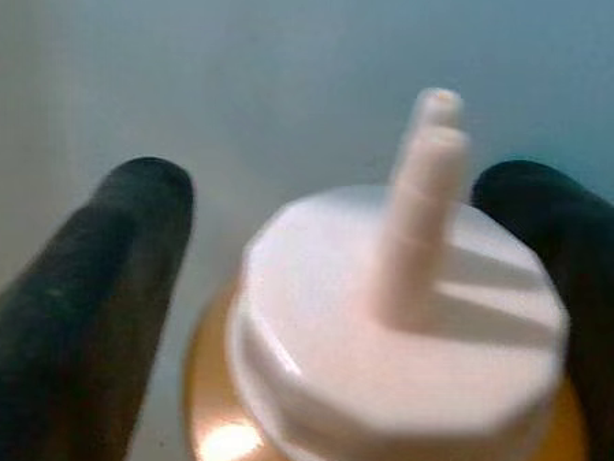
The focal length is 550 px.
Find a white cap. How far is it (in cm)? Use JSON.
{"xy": [397, 328], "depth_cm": 6.1}
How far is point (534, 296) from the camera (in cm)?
6.4
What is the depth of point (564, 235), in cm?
7.7
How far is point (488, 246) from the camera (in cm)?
6.7
